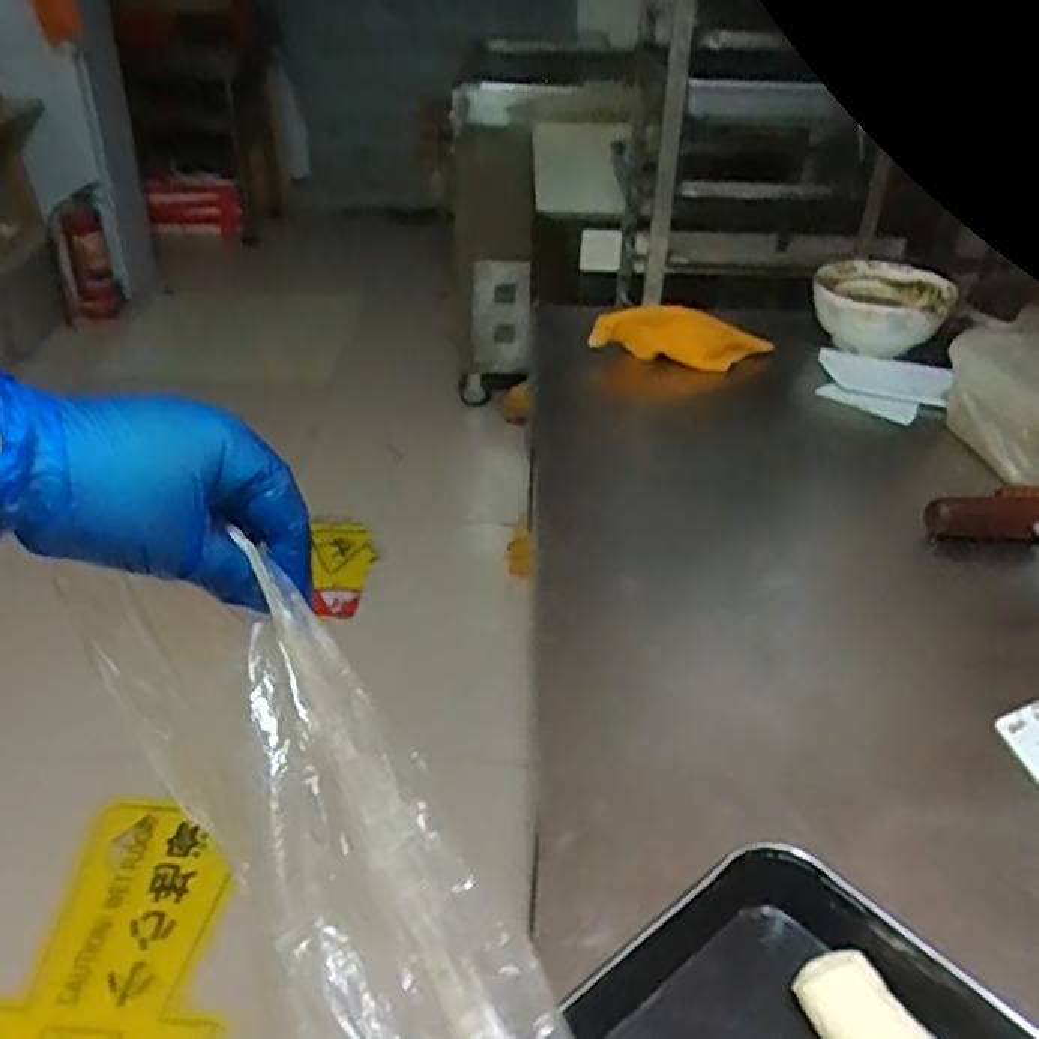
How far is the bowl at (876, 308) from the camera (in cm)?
129.7
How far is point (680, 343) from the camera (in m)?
1.227
